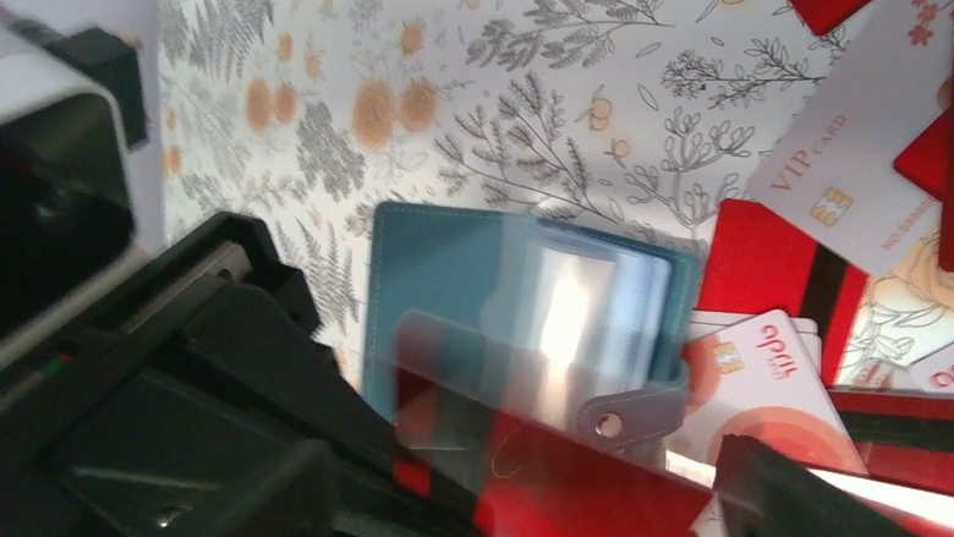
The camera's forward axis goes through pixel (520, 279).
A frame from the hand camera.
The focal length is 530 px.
### the fingertips are the origin. camera axes are x right, y down, z forward. where is the red card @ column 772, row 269, in inches?
(3.6, -1.5, 3.8)

